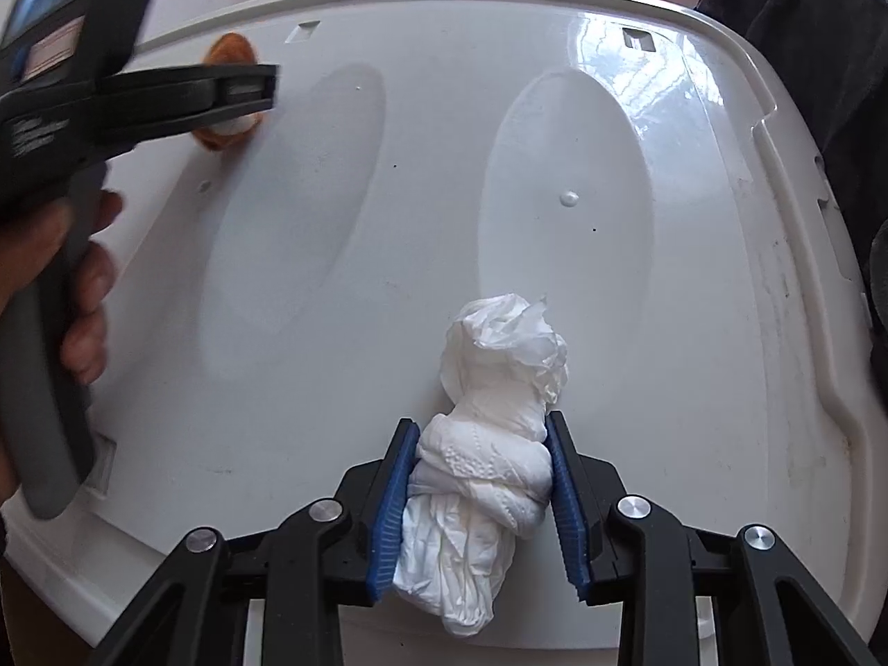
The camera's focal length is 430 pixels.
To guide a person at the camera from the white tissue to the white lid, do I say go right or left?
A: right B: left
B: left
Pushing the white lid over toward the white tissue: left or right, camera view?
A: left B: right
B: right
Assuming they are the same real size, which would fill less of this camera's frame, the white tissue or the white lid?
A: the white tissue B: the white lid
B: the white lid
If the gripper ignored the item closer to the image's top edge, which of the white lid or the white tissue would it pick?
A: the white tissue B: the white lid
A: the white tissue
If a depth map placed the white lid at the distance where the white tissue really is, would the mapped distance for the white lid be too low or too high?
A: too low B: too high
A: too low
